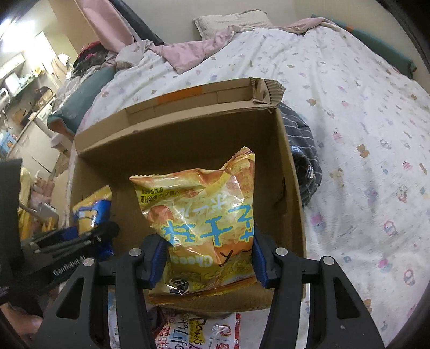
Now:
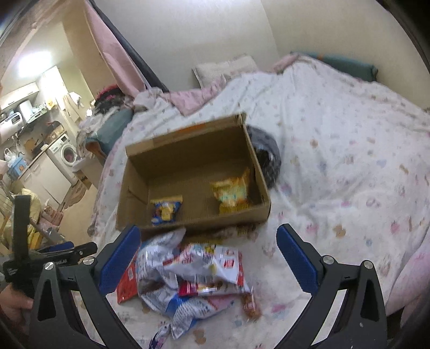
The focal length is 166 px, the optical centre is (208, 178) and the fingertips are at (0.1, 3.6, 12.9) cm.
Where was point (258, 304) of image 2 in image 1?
out of view
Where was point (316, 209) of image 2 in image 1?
[351, 266]
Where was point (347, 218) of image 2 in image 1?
[379, 292]
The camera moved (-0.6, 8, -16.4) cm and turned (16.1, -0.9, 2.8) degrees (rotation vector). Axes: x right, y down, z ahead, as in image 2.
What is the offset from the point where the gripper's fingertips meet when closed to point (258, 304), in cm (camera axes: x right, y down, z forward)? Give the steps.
In image 1: out of view, so can't triangulate
Estimated depth ≈ 17.7 cm
Right of the camera ≈ 7.1 cm
Down from the camera ≈ 17.9 cm
Offset = (right, down, depth) - fingertips = (7.1, 17.9, 17.7) - (0.1, 3.6, 12.9) = (7.0, 14.3, 4.8) cm
Is that point where the fingertips would close? no
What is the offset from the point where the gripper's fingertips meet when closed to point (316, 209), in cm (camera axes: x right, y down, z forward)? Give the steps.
In image 1: (351, 266)
Lens distortion: too large to triangulate
Estimated depth ≈ 25.7 cm
Right of the camera ≈ 20.1 cm
Down from the camera ≈ 5.8 cm
Offset = (right, down, depth) - fingertips = (20.1, 5.8, 25.7) - (0.1, 3.6, 12.9) = (20.0, 2.2, 12.8) cm
Is that point where the fingertips would close? no
